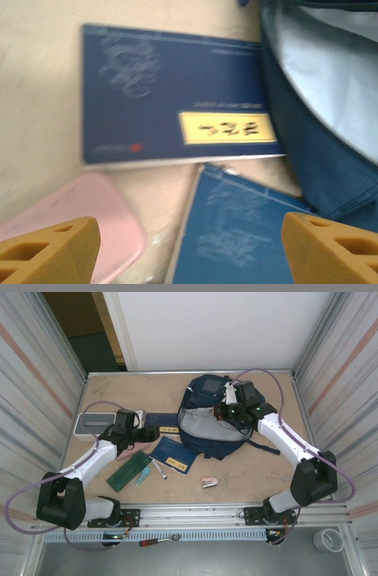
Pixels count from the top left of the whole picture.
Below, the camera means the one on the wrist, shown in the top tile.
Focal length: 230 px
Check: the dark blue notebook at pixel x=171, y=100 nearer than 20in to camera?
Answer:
Yes
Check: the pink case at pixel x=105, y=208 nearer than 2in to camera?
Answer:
No
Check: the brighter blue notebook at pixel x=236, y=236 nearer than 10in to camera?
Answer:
Yes
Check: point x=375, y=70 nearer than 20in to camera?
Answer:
Yes
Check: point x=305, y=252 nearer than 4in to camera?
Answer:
Yes
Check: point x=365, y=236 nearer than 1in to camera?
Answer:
No
